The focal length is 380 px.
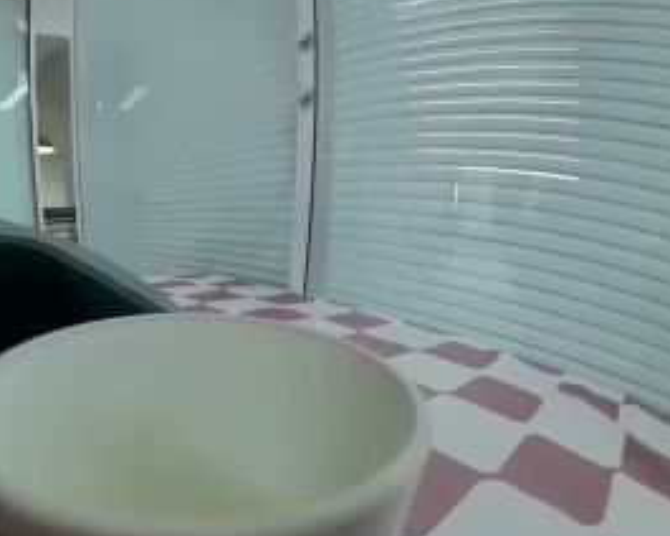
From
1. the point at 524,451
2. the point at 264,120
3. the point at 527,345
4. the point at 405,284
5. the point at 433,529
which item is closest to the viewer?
the point at 433,529

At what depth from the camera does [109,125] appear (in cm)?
126.4

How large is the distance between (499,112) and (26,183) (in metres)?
2.790

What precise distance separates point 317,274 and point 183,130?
0.579m

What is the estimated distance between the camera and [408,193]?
63.2 cm

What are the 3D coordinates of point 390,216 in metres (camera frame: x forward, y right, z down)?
(0.649, 0.087, -0.081)

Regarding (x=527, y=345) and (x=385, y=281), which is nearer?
(x=527, y=345)

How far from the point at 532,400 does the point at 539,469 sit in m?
0.132

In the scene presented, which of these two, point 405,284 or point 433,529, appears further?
point 405,284

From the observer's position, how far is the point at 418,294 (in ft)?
2.031

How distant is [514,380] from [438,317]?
180mm

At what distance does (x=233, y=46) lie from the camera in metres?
0.838

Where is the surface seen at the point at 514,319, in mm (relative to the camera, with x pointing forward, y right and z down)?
(541, 245, 59)

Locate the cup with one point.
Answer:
(183, 519)

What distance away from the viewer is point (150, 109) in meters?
1.074

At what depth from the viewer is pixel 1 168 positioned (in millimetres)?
2011

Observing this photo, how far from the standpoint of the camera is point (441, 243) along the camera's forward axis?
60.3 cm

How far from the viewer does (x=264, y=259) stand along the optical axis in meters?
0.809
